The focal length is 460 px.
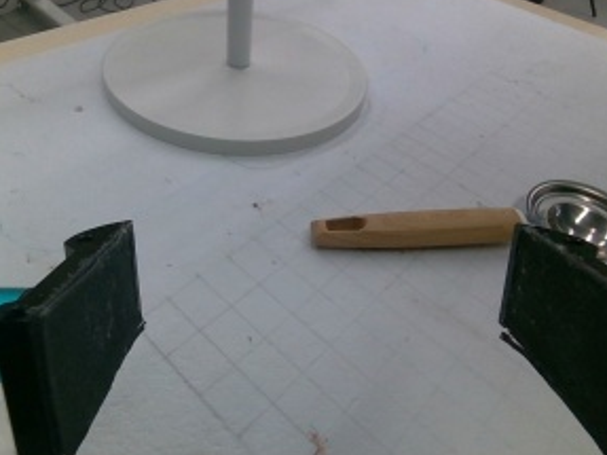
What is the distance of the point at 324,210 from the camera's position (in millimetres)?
279

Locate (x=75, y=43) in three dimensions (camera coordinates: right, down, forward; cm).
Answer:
(-19.5, -15.7, 37.7)

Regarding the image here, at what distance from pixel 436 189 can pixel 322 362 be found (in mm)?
152

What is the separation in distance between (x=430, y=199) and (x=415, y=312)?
3.52 inches

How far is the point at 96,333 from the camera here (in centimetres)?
7.8

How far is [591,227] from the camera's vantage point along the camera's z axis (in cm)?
28.7

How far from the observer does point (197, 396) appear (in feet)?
0.625

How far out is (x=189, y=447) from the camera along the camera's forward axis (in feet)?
0.579

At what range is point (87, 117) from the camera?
0.309m

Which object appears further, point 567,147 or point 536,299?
point 567,147

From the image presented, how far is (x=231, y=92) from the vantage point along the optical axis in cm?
33.4

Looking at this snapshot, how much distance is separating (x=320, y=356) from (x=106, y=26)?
37.9 centimetres

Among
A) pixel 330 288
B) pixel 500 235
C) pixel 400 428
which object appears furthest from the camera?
pixel 500 235

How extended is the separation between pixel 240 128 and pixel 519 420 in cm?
22.7

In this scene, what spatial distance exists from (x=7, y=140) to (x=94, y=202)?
0.280 feet

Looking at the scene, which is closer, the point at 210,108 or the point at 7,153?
the point at 7,153

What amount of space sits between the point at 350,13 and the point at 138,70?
0.258 meters

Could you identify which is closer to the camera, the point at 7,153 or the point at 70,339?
the point at 70,339

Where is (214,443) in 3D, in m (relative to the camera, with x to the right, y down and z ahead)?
(-0.035, 0.085, 0.179)

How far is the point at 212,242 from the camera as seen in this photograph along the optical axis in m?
0.249

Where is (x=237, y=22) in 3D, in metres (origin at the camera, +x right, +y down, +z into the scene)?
(-0.049, -0.152, 0.335)

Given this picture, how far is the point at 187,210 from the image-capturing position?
0.262m

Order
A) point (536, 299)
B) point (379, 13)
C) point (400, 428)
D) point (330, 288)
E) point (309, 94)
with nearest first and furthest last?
point (536, 299)
point (400, 428)
point (330, 288)
point (309, 94)
point (379, 13)
